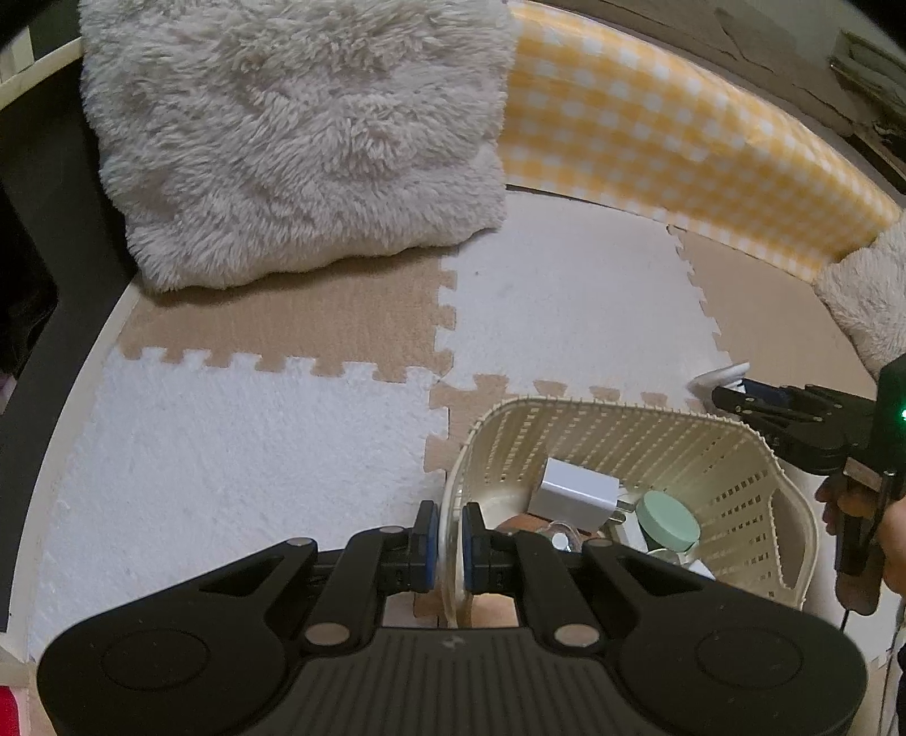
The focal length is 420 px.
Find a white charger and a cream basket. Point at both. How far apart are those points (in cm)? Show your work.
White charger: pixel (576, 491), depth ≈ 22.8 cm
Cream basket: pixel (622, 430), depth ≈ 21.7 cm
Gap in the image plane ≈ 4.1 cm
Depth gap = 22.8 - 21.7 = 1.1 cm
Total distance = sqrt(gap in the image plane^2 + depth gap^2) = sqrt(4.1^2 + 1.1^2) = 4.2 cm
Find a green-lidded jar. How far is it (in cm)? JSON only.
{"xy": [667, 520], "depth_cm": 23.8}
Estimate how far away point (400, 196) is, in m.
0.295
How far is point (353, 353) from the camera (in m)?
0.313
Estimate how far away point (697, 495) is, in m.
0.247
